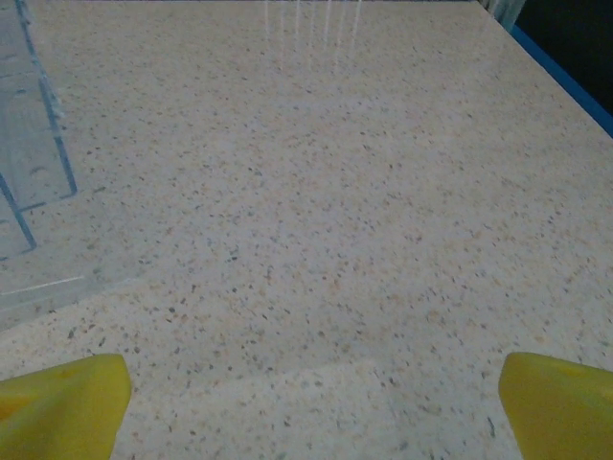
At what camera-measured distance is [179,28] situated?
0.37 m

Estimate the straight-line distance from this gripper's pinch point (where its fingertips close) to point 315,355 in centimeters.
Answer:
9.4

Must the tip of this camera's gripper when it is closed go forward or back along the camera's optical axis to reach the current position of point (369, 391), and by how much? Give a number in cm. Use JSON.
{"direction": "forward", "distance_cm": 8.2}

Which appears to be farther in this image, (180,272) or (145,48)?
(145,48)

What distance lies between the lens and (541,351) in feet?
0.63

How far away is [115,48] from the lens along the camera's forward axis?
341 mm

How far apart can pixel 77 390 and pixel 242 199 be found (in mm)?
175

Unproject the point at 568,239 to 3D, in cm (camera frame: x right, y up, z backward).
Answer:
(16.9, -0.3, -24.0)

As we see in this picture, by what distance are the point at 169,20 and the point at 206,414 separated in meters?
0.38

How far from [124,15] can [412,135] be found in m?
0.32

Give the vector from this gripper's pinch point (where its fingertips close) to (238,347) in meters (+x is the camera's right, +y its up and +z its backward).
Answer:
(-0.036, -0.021, -0.091)

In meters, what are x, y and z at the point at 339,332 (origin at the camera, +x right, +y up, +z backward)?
(0.016, -0.050, -0.192)

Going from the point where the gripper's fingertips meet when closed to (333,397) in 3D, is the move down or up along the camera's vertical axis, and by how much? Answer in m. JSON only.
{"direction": "down", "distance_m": 0.041}

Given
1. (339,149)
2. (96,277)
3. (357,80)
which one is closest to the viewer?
(96,277)

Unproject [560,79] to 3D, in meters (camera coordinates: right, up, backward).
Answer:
(0.260, 0.159, -0.381)

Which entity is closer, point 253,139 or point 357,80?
point 253,139

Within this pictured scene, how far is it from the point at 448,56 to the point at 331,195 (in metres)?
0.24

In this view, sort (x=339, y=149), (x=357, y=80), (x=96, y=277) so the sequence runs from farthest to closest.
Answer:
(x=357, y=80)
(x=339, y=149)
(x=96, y=277)

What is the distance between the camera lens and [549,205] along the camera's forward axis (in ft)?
0.84

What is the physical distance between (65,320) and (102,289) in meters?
0.02

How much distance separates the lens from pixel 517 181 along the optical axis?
270 mm

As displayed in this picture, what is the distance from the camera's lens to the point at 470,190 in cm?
26.1

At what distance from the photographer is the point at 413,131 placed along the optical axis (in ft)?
0.97

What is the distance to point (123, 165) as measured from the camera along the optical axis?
0.25 meters

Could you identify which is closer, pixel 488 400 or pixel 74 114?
pixel 488 400

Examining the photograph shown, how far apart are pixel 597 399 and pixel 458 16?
47.9 centimetres

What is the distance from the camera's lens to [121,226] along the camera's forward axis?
0.729 ft
